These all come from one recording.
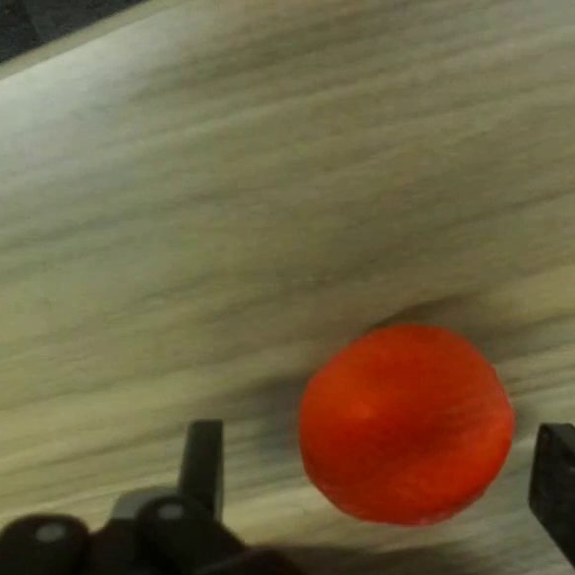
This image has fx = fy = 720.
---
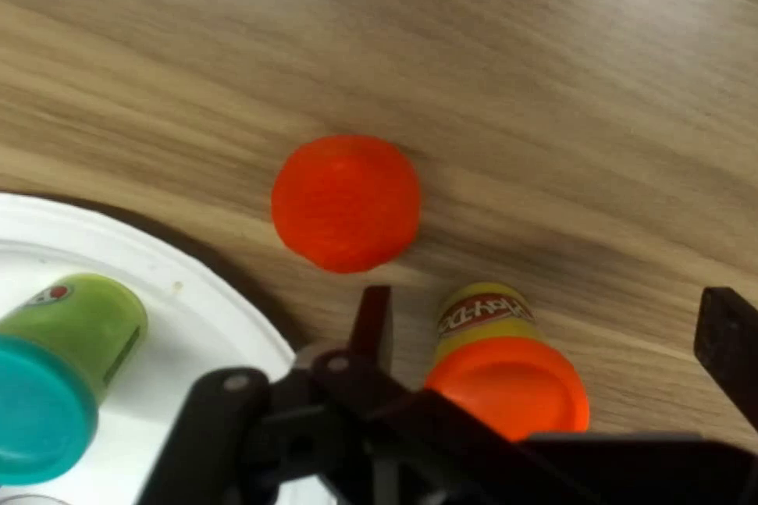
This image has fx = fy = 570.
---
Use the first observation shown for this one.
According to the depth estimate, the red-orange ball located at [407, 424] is 5 inches from the camera.
